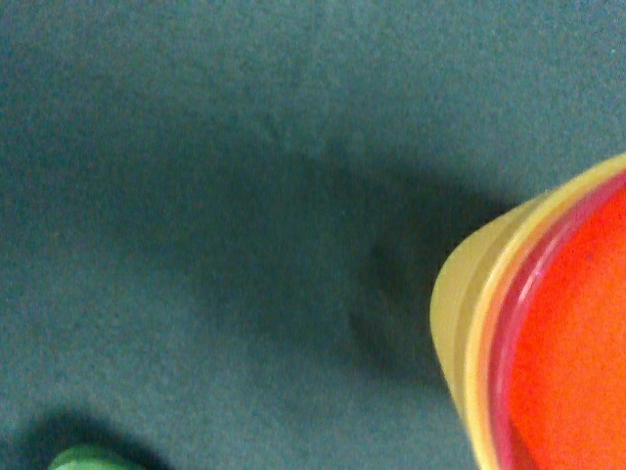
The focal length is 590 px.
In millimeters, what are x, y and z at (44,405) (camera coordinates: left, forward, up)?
(82, 182, -52)

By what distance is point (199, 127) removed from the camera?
0.18 metres

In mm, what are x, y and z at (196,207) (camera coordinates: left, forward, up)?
(36, 183, 9)

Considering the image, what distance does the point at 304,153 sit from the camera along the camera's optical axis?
7.20 inches

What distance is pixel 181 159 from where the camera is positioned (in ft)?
0.60

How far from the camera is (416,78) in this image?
183 mm

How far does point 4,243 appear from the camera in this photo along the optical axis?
0.602ft

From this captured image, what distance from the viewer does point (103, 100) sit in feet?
0.60

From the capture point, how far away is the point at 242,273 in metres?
0.18

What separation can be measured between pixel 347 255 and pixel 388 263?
13 millimetres

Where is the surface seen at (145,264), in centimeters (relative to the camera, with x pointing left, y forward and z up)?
(5.2, 18.3, -0.9)

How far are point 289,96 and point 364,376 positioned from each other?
8.9 centimetres

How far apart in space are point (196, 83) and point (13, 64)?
56 mm

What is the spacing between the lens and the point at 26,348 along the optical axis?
183 millimetres

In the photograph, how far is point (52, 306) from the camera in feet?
0.60

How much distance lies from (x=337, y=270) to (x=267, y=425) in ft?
0.17

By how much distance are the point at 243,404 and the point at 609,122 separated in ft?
0.46

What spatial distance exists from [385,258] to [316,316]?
2.8 cm
